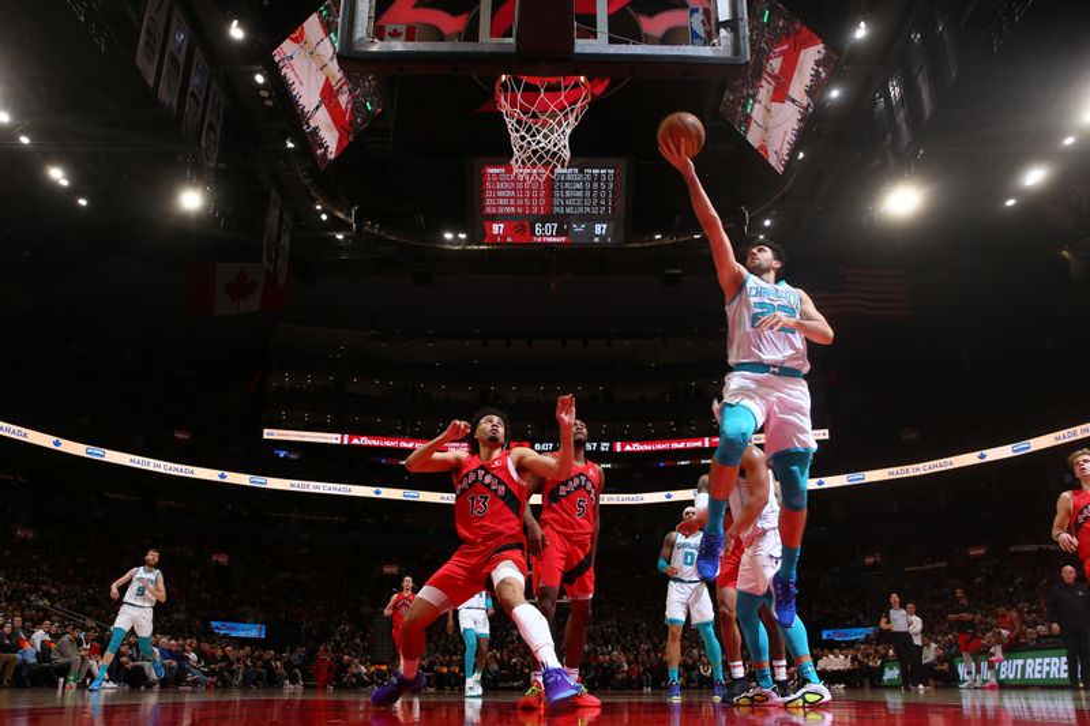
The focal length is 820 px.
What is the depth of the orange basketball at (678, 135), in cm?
489.8
